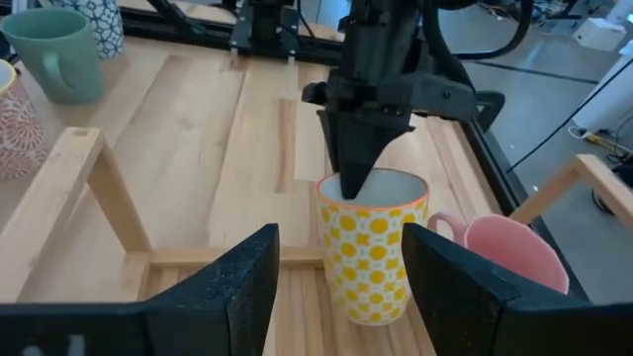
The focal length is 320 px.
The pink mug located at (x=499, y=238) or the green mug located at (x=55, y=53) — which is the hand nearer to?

the pink mug

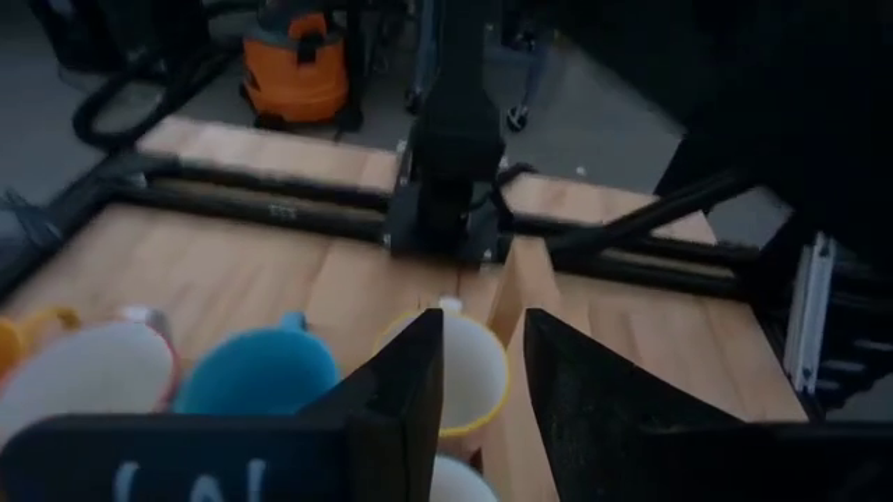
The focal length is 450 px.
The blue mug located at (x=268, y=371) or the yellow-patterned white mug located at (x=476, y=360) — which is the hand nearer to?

the yellow-patterned white mug

